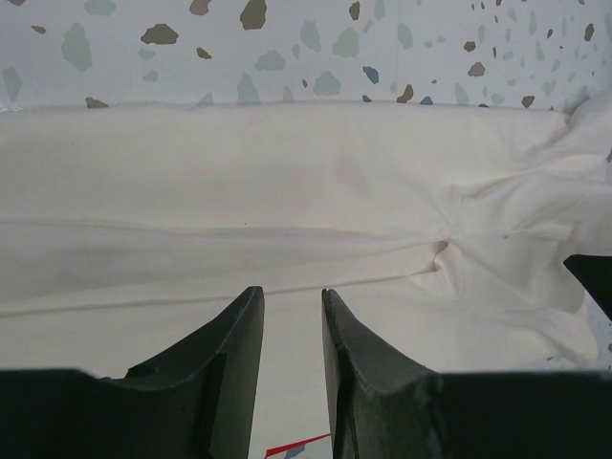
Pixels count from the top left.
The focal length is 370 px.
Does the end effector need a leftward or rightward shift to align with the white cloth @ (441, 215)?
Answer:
Right
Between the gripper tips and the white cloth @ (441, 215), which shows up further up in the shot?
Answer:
The white cloth @ (441, 215)
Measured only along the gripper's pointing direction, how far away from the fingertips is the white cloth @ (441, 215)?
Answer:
0.13 m
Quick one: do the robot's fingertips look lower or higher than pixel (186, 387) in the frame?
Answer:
Higher
